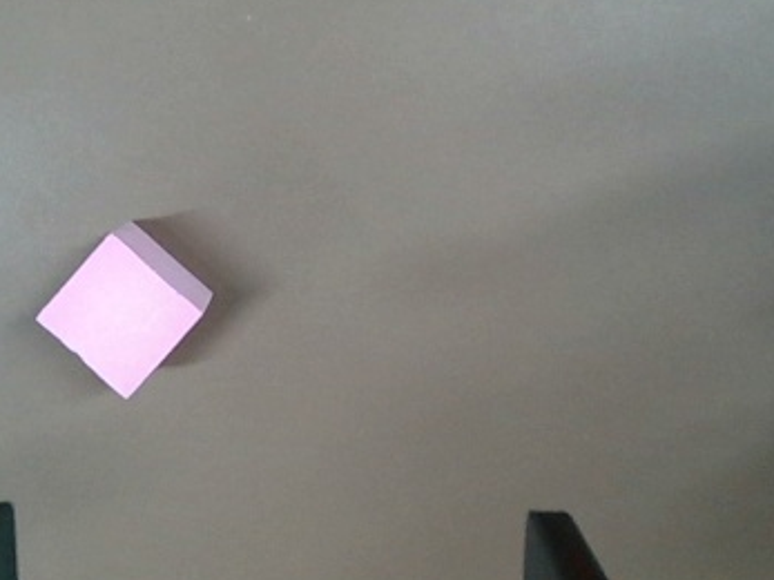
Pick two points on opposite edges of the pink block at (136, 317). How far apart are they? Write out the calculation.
Real span ≈ 6.4 cm
Edges: (79, 265), (173, 350)
Span in the image = √((173 − 79)² + (350 − 265)²) = 127 px
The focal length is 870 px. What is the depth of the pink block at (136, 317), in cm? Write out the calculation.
Depth = focal length × real span / span in the image = 870 × 6.4 / 127 = 43.8 cm
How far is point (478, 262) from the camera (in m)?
0.499
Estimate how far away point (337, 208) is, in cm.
49.3
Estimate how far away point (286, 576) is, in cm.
51.5
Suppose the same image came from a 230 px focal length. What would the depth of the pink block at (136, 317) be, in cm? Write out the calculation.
Depth = focal length × real span / span in the image = 230 × 6.4 / 127 = 11.6 cm
